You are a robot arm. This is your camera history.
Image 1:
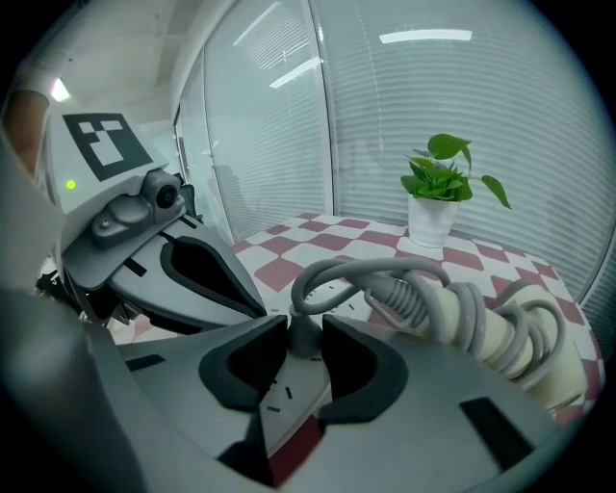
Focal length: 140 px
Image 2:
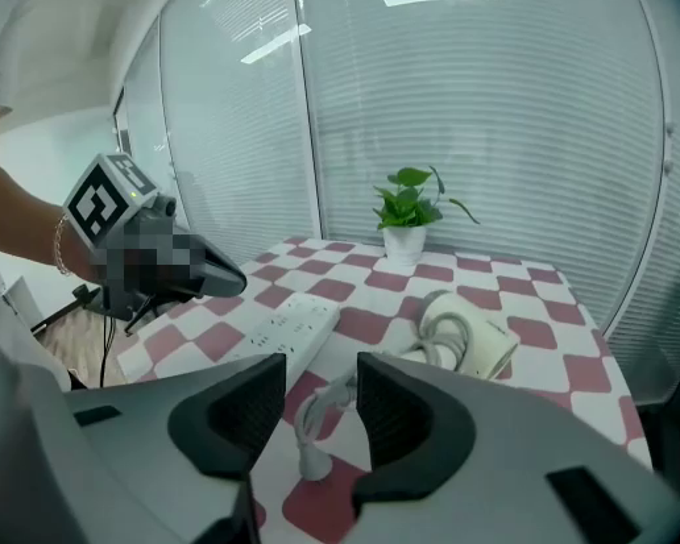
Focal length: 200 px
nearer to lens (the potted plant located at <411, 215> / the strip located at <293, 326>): strip
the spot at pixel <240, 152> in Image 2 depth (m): 0.687
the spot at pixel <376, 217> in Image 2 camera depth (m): 0.610
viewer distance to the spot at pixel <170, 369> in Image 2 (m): 0.222
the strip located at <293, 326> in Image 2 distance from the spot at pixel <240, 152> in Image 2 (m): 0.793
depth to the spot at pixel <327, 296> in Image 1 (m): 0.141
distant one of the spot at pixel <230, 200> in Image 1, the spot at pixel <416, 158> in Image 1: spot at pixel <230, 200> in Image 1
